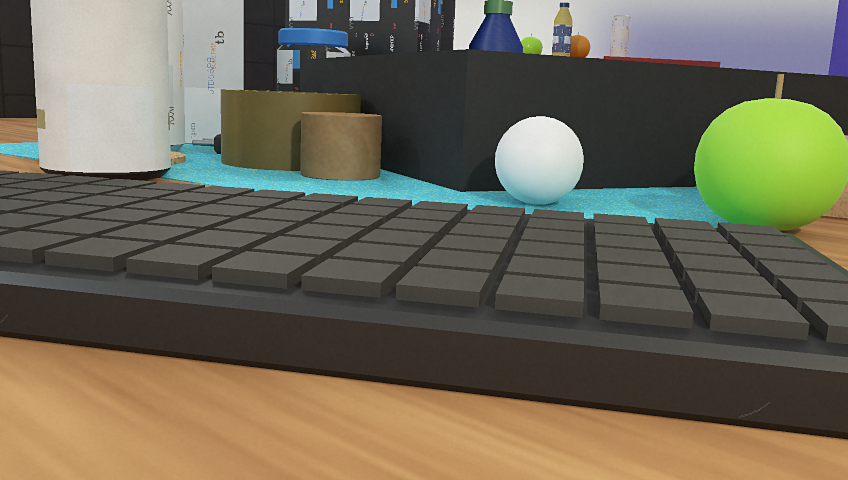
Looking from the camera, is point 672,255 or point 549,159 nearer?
point 672,255

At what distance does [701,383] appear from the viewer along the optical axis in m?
0.125

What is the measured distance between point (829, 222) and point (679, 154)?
0.409ft

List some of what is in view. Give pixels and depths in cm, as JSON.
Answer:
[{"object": "cylinder", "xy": [340, 146], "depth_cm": 43.0}]

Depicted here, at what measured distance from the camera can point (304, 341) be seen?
13.9 cm

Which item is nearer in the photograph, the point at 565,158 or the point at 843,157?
the point at 843,157

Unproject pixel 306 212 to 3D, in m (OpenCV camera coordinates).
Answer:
(-0.034, -0.008, 0.220)

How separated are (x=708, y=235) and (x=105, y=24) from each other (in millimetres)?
303

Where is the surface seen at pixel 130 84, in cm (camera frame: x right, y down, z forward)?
(-14.9, -7.9, 38.1)

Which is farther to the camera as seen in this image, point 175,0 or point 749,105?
point 175,0

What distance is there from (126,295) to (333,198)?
111 millimetres

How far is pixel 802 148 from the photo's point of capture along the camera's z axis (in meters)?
0.292

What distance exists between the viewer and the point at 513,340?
13.1 cm

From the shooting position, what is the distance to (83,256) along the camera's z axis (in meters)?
0.156

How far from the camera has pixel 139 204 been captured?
0.726 feet

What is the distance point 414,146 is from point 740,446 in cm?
35.3

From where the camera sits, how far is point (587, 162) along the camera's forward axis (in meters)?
0.441

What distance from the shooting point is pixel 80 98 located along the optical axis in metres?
0.373
